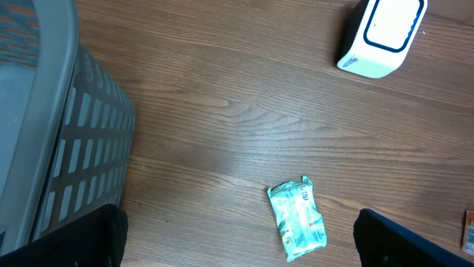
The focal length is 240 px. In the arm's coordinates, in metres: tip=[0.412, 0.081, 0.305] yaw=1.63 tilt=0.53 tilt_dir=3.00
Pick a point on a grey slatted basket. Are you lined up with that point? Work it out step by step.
Grey slatted basket: pixel (41, 193)
Spot straight below the gripper: (215, 165)
Offset right in the picture ~ -0.105 m
Offset up in the picture ~ 0.000 m
Picture right, in the arm's axes = (cos(yaw), sin(yaw)) = (cos(1.63), sin(1.63)) = (-0.059, 0.998)
Picture up, in the arm's axes = (-sin(yaw), cos(yaw)) = (-0.998, -0.059)
Move = offset right * picture right + offset up * picture up = -0.105 * (-0.059, 0.998) + 0.000 * (-0.998, -0.059) = (0.006, -0.105) m
New position = tip + move = (0.412, 0.081) + (0.006, -0.105) = (0.418, -0.024) m
Length of the move = sqrt(0.006**2 + (-0.105)**2) = 0.105 m
Lined up (within 0.02 m)? 0.105 >= 0.02, so no
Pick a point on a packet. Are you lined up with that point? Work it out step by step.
Packet: pixel (298, 218)
Spot straight below the gripper: (215, 165)
Offset right in the picture ~ 0.133 m
Offset up in the picture ~ -0.083 m
Picture right, in the arm's axes = (cos(yaw), sin(yaw)) = (cos(1.63), sin(1.63)) = (-0.059, 0.998)
Picture up, in the arm's axes = (-sin(yaw), cos(yaw)) = (-0.998, -0.059)
Move = offset right * picture right + offset up * picture up = 0.133 * (-0.059, 0.998) + (-0.083) * (-0.998, -0.059) = (0.075, 0.138) m
New position = tip + move = (0.412, 0.081) + (0.075, 0.138) = (0.487, 0.219) m
Length of the move = sqrt(0.075**2 + 0.138**2) = 0.157 m
Lined up (within 0.02 m)? 0.157 >= 0.02, so no
